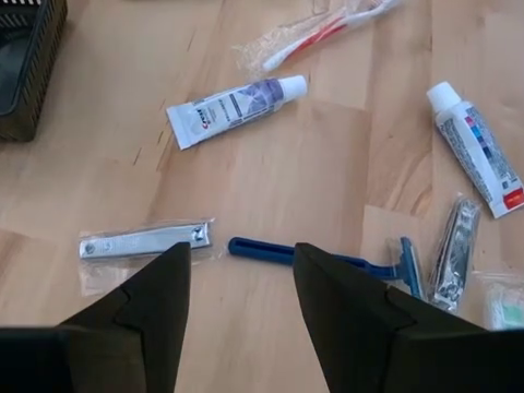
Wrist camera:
Does a band rising from the image's bottom edge touch the wrapped red toothbrush @ (319,32) before it touches the blue razor @ (281,253)?
no
Working right-to-left across the frame, which of the blue razor @ (281,253) and the packed nail clipper @ (143,240) gets handled last, the blue razor @ (281,253) or the packed nail clipper @ (143,240)?
the packed nail clipper
If the blue razor @ (281,253) stays put and the packed nail clipper @ (143,240) is nudged sideways toward it, is the packed nail clipper @ (143,240) nudged right or left?
right
Sweeping upward from the bottom border of the picture, would the packed nail clipper @ (143,240) be reached after the wrapped red toothbrush @ (319,32)?
no
